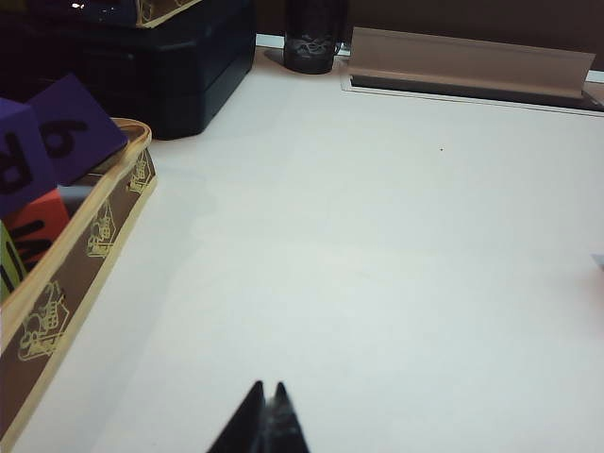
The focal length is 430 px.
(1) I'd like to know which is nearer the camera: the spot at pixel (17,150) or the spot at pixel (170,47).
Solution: spot at pixel (17,150)
